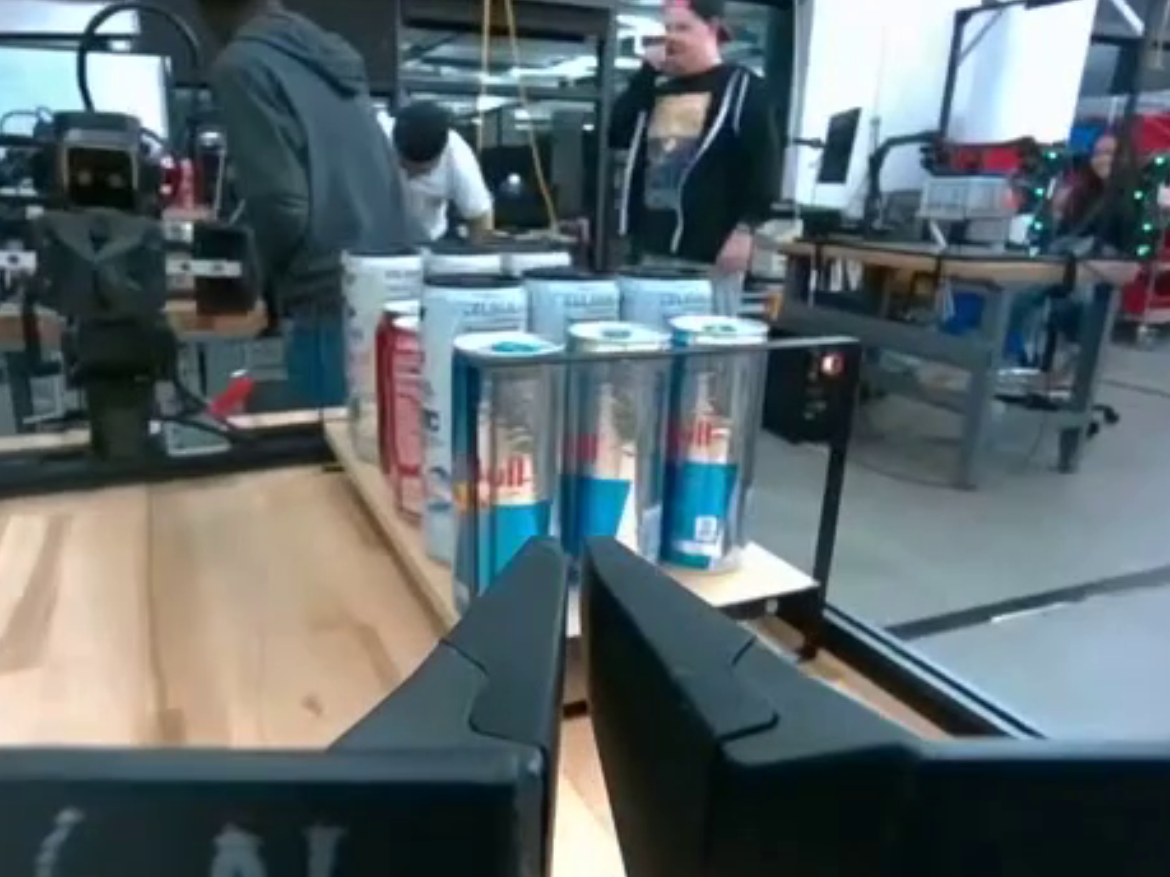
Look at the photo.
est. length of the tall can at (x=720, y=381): 13.6 centimeters
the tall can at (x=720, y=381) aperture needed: 4.7 centimeters
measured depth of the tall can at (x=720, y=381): 41.5 centimeters
